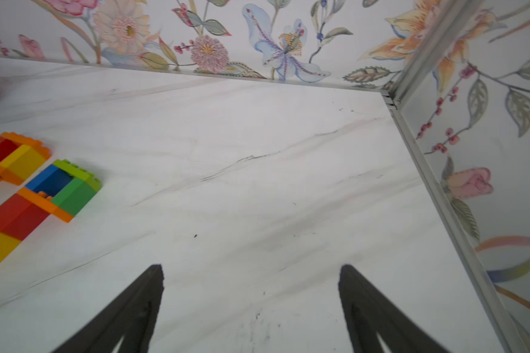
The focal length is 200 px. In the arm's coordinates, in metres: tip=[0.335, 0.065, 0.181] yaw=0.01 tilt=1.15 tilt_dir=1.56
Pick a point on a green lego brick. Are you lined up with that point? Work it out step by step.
Green lego brick: at (73, 197)
Where the gripper would land if it went straight down: (245, 316)
Offset right in the picture ~ -0.234 m
Offset up in the picture ~ 0.118 m
Picture right, in the arm's axes = (cos(yaw), sin(yaw)) = (cos(0.01), sin(0.01)) = (1.000, 0.010)
Picture up, in the arm's axes = (-sin(yaw), cos(yaw)) = (-0.010, 1.000)
Move = offset right * picture right + offset up * picture up = -0.234 * (1.000, 0.010) + 0.118 * (-0.010, 1.000) = (-0.235, 0.116) m
Target = tip + move = (0.335, 0.065) + (-0.235, 0.116) = (0.100, 0.181) m
Length of the move = sqrt((-0.235)**2 + 0.116**2) = 0.262 m
Lined up (within 0.02 m)? 0.262 >= 0.02, so no
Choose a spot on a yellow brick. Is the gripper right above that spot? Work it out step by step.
Yellow brick: at (25, 160)
Where the gripper would land if it went straight down: (245, 316)
Offset right in the picture ~ -0.331 m
Offset up in the picture ~ 0.172 m
Picture right, in the arm's axes = (cos(yaw), sin(yaw)) = (cos(0.01), sin(0.01)) = (1.000, 0.010)
Picture up, in the arm's axes = (-sin(yaw), cos(yaw)) = (-0.010, 1.000)
Move = offset right * picture right + offset up * picture up = -0.331 * (1.000, 0.010) + 0.172 * (-0.010, 1.000) = (-0.333, 0.169) m
Target = tip + move = (0.335, 0.065) + (-0.333, 0.169) = (0.002, 0.234) m
Length of the move = sqrt((-0.333)**2 + 0.169**2) = 0.373 m
Lined up (within 0.02 m)? 0.373 >= 0.02, so no
